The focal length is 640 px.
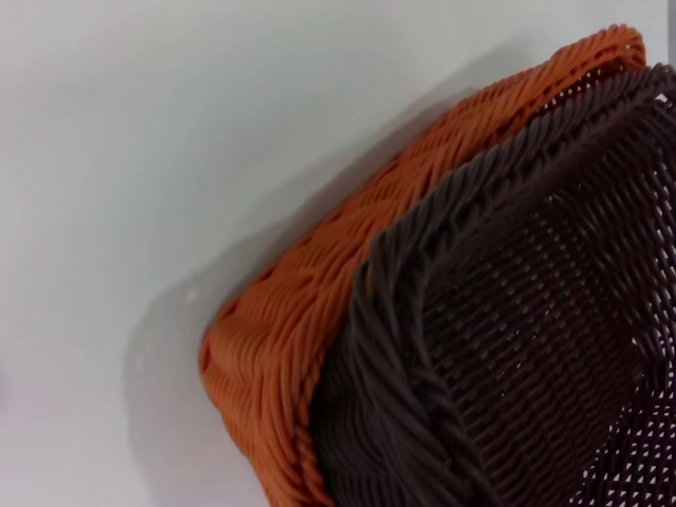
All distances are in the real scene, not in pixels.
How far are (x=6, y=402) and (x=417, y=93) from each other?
257 mm

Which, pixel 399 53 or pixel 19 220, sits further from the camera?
pixel 399 53

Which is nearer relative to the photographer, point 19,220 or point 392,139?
point 19,220

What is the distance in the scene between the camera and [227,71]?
10.56 inches

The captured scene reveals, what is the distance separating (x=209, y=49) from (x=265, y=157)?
2.09 inches

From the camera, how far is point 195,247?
27.1cm

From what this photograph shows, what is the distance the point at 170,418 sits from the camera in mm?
276

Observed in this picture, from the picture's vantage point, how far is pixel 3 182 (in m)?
0.211

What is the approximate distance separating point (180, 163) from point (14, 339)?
0.089 meters

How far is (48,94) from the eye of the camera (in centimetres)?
21.7

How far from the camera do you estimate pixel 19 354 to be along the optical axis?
8.83 inches

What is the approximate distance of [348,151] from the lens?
1.086 ft

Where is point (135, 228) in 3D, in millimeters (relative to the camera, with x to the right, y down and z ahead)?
(-81, -10, 249)

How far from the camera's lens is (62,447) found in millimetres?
242

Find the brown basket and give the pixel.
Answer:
(507, 318)

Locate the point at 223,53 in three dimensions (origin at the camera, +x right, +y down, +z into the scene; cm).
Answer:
(-5.0, -8.3, 26.5)

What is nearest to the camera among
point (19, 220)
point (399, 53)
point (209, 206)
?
point (19, 220)

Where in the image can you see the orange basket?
(318,306)
